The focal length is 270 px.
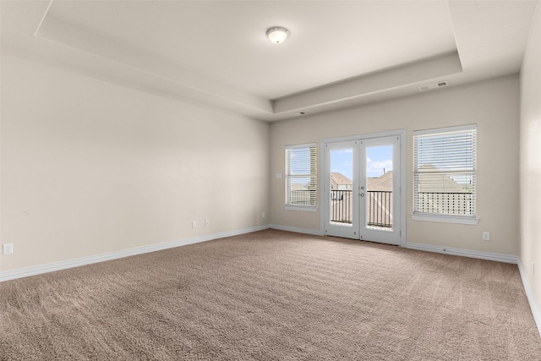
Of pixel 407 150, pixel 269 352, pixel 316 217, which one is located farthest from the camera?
pixel 316 217

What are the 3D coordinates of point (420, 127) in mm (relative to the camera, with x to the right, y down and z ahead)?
(2665, -946, 4809)

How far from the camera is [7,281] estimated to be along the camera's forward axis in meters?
3.21

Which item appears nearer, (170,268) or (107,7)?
(107,7)

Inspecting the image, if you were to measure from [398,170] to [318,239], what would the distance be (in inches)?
82.0

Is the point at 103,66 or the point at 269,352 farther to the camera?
the point at 103,66

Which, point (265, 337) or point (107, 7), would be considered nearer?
point (265, 337)

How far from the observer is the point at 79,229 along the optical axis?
3.85 metres

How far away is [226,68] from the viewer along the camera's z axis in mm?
4461

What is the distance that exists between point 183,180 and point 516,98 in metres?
5.53

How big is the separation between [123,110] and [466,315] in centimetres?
510

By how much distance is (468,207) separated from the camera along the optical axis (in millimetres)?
4379

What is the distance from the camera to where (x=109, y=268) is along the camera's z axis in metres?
3.73

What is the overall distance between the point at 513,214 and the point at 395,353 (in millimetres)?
3508

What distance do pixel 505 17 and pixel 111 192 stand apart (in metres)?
5.27

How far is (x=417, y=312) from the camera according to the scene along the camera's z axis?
8.11ft

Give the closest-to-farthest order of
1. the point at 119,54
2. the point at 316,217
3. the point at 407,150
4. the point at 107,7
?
1. the point at 107,7
2. the point at 119,54
3. the point at 407,150
4. the point at 316,217

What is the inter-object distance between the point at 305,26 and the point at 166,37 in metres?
1.79

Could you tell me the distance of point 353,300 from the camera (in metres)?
2.72

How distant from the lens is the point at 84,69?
3.88 meters

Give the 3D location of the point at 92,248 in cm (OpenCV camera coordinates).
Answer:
(-262, 99, 398)

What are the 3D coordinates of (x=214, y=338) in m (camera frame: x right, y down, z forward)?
(-0.42, 1.19, 2.04)

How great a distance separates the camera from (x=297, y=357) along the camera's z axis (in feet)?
5.97
